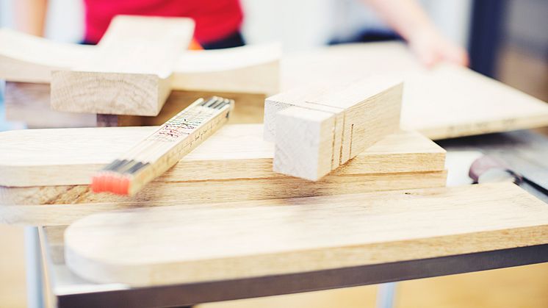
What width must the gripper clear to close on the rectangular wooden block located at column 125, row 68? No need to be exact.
4 inches

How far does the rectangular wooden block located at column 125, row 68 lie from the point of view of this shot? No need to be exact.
44 inches

